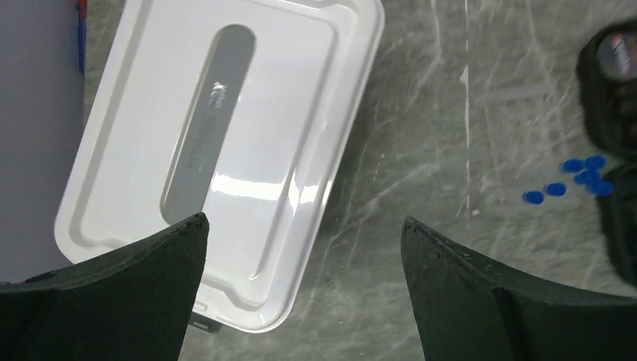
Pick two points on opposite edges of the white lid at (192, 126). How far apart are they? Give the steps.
Actual size ≈ 20.9 cm
Endpoints: (97, 95), (335, 173)
Size in pixels = sqrt((335 - 97)^2 + (173 - 95)^2) = 250 px
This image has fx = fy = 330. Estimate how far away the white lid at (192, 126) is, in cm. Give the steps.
Distance from the camera = focal length * actual size / size in pixels = 330 * 20.9 / 250 = 27.6 cm
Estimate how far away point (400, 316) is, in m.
0.39
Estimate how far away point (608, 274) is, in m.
0.36
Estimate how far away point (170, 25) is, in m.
0.26
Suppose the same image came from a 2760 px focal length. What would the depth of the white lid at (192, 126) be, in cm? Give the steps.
Distance from the camera = focal length * actual size / size in pixels = 2760 * 20.9 / 250 = 230.7 cm
